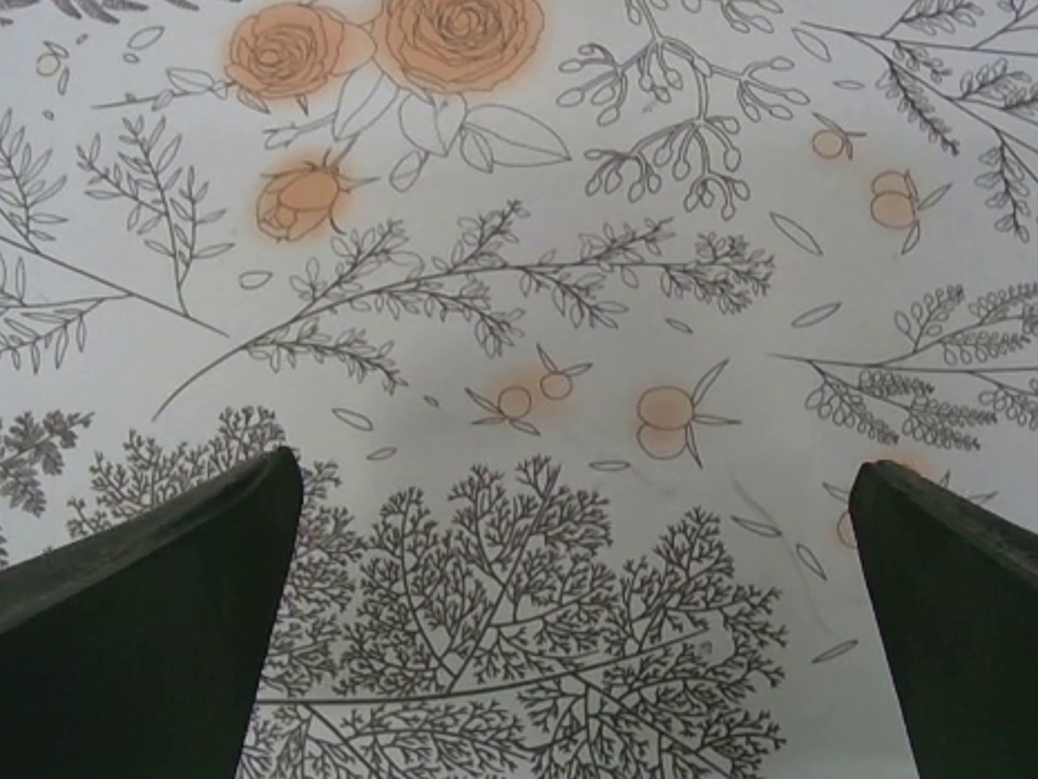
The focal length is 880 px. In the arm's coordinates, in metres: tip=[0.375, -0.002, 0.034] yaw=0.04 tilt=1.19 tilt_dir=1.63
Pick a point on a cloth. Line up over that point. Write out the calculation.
Cloth: pixel (577, 728)
Going straight down, the gripper lands at: (582, 504)
Error right in the image ≈ -0.002 m
Error up in the image ≈ -0.041 m
Image right, in the arm's axes = (cos(yaw), sin(yaw)) = (cos(0.04), sin(0.04)) = (0.999, 0.040)
Image up, in the arm's axes = (-sin(yaw), cos(yaw)) = (-0.040, 0.999)
Move = error right × image right + error up × image up = -0.002 × (0.999, 0.040) + (-0.041) × (-0.040, 0.999) = (0.000, -0.041) m
Target = tip + move = (0.375, -0.002) + (0.000, -0.041) = (0.375, -0.043) m
Length of the move = √(0.000² + (-0.041)²) = 0.041 m
Lined up before moving (within 0.02 m)? 0.041 ≥ 0.02, so no
